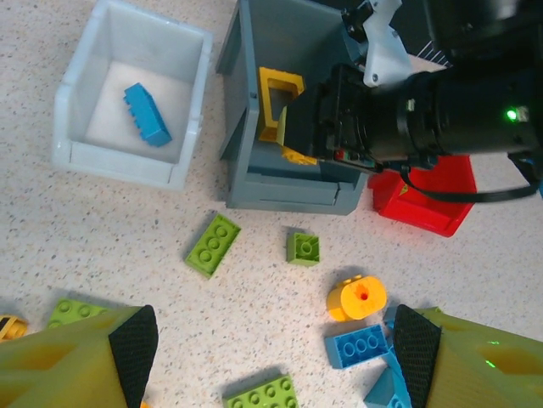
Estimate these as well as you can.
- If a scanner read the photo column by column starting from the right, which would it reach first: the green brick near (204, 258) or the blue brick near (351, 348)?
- the blue brick
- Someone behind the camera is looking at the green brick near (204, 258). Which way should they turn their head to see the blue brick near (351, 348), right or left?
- right
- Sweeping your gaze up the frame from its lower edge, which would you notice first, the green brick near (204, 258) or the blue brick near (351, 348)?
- the blue brick
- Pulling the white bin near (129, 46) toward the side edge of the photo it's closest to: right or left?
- left
